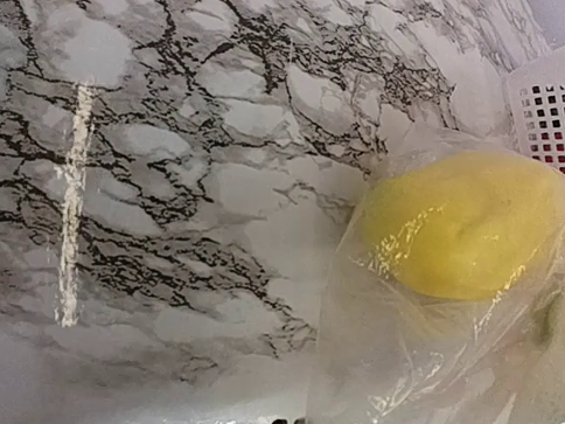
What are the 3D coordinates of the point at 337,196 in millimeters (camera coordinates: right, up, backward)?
(22, 6, -158)

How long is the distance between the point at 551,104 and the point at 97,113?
13.22 inches

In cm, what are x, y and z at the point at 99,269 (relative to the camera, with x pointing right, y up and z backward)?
(-4.9, -1.5, -9.7)

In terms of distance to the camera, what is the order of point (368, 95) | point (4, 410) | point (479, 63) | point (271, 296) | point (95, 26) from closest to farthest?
point (4, 410) → point (95, 26) → point (271, 296) → point (368, 95) → point (479, 63)

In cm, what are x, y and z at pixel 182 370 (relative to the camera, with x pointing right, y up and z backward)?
(-3.1, -4.8, -11.1)

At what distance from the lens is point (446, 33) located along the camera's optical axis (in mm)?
241

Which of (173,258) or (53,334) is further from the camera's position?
(173,258)

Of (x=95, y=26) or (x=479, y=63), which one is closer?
(x=95, y=26)

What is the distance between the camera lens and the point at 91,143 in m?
0.097

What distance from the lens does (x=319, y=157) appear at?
0.152m

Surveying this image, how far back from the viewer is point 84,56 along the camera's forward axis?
0.311 feet

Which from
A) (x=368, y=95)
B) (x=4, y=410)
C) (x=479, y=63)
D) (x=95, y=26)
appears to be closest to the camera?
(x=4, y=410)

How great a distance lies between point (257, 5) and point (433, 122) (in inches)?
5.08

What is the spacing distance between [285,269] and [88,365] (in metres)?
0.074

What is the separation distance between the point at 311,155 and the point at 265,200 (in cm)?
2.8

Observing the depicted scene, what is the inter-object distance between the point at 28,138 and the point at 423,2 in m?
0.238

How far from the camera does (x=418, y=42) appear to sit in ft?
0.696

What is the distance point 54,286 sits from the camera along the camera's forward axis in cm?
8.8

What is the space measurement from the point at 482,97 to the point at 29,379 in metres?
0.326

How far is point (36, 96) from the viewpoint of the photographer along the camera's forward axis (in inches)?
3.40

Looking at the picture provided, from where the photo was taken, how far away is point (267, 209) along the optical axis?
0.135 meters

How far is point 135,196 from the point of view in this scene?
105mm

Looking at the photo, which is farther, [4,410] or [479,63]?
[479,63]
